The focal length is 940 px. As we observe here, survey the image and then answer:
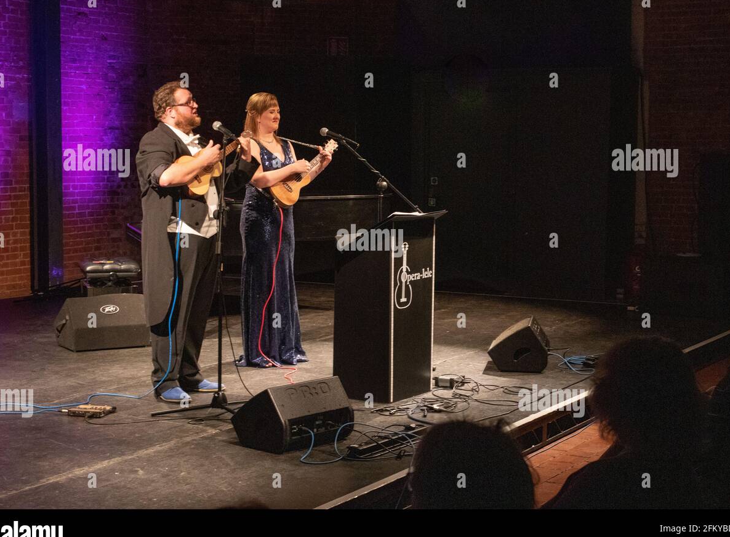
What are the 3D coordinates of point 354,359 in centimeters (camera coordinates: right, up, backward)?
(-6, -54, -555)

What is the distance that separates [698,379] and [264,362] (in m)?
3.02

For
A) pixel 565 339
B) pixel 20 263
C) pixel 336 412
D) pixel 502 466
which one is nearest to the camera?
pixel 502 466

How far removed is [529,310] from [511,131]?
7.55 ft

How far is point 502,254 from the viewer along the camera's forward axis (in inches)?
413

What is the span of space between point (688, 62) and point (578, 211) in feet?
6.27

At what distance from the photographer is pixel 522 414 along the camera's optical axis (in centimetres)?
522

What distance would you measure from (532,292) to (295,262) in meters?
3.07

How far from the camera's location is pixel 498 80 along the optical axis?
10.3 meters

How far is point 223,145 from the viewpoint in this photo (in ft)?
16.4

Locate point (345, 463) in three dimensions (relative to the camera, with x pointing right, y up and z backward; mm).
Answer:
(-91, -913, -4417)

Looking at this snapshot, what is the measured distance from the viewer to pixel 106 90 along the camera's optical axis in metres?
10.2

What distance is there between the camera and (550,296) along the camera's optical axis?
10.2 metres

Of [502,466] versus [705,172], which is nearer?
[502,466]

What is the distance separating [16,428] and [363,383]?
1.92m

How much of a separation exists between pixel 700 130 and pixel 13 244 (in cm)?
717

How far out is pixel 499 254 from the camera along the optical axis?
414 inches

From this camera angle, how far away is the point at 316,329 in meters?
7.94

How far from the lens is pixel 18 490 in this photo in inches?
155

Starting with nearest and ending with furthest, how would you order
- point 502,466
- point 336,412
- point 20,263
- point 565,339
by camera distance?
point 502,466
point 336,412
point 565,339
point 20,263

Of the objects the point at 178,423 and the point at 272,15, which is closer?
the point at 178,423

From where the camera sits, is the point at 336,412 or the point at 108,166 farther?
the point at 108,166

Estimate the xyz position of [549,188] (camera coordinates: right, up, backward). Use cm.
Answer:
(200, 87, -1019)
